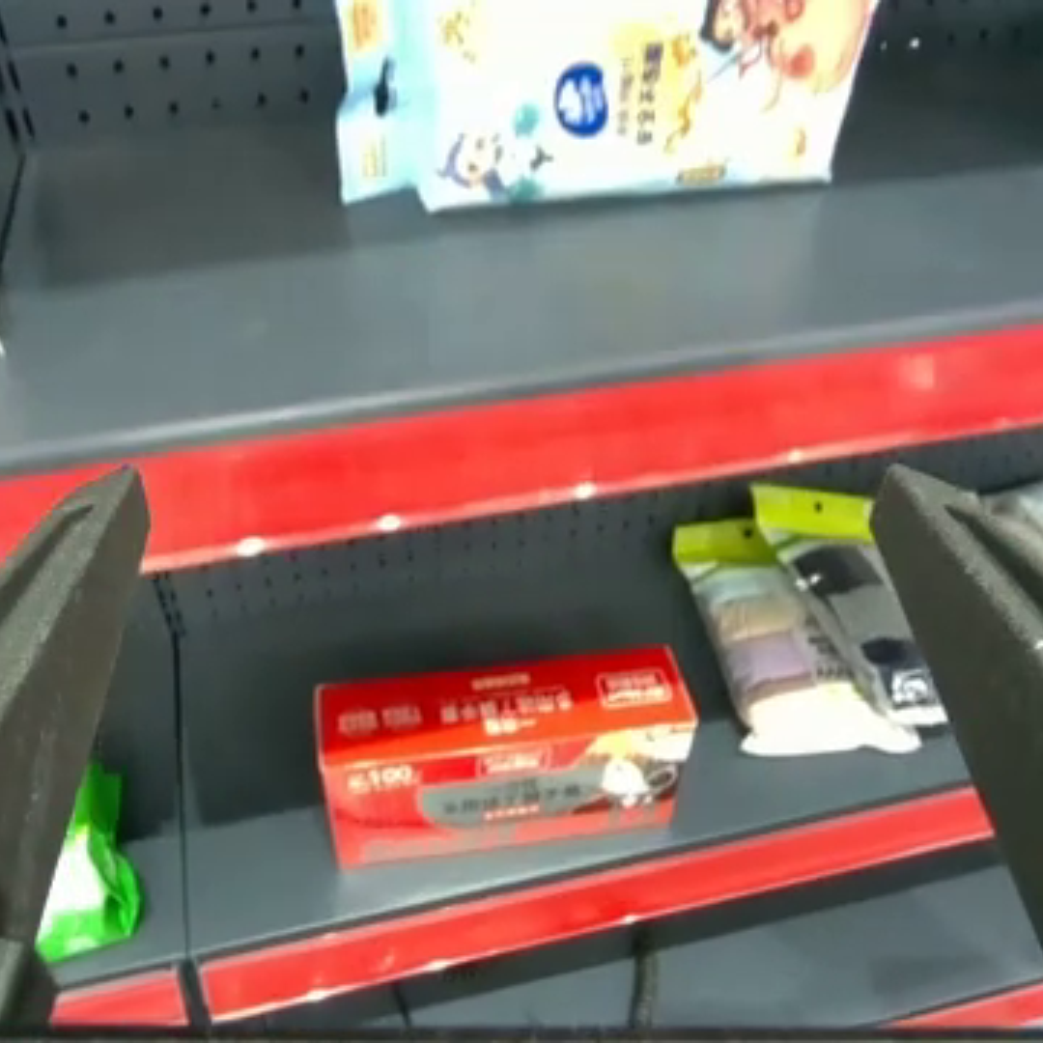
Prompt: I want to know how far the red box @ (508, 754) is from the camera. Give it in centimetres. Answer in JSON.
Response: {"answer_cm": 59.6}

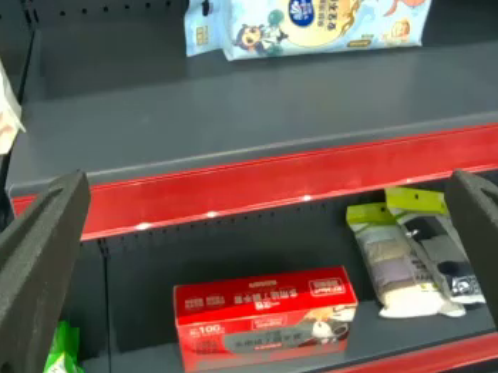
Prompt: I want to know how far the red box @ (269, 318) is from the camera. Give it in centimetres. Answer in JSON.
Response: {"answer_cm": 60.9}

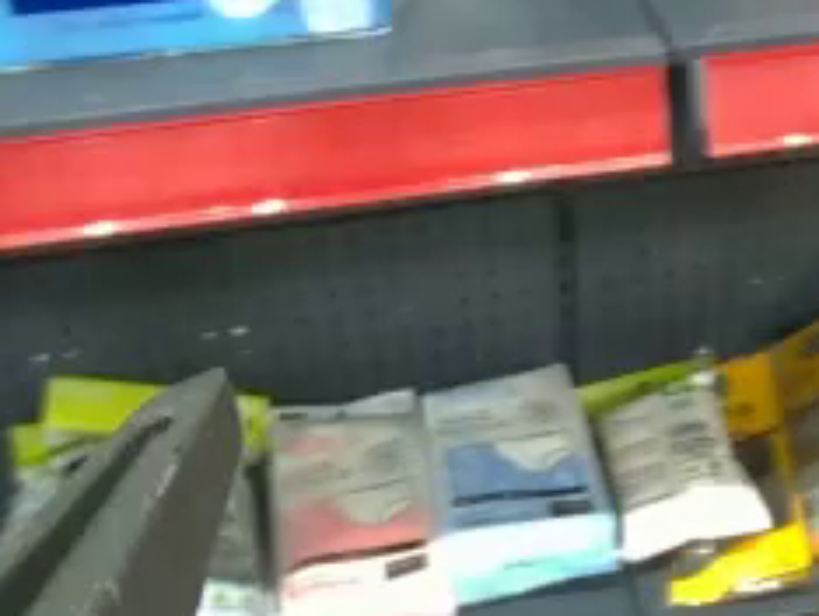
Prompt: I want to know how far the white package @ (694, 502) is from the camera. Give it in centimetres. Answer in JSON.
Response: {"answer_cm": 76.7}

